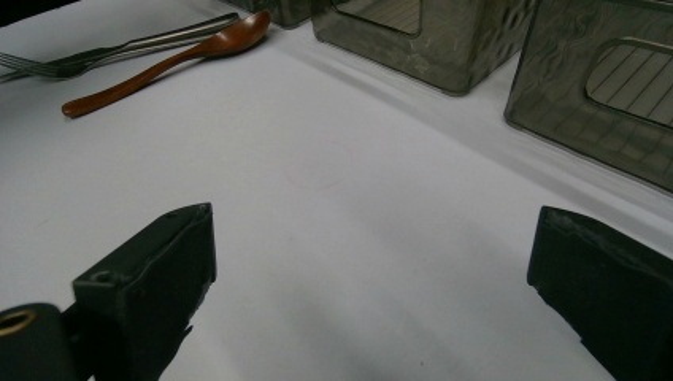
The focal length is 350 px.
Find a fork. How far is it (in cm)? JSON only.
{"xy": [70, 67], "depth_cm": 31.9}
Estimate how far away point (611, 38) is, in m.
0.144
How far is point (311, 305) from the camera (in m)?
0.149
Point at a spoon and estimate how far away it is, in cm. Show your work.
Location: (242, 35)
Edge pixels: (70, 117), (269, 22)
Size in pixels = √((269 - 70)² + (117 - 22)²) = 221 px
True size ≈ 17.8 cm
Distance from the camera = focal length · true size / size in pixels = 350 · 17.8 / 221 = 28.2 cm
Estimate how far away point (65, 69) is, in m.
0.318
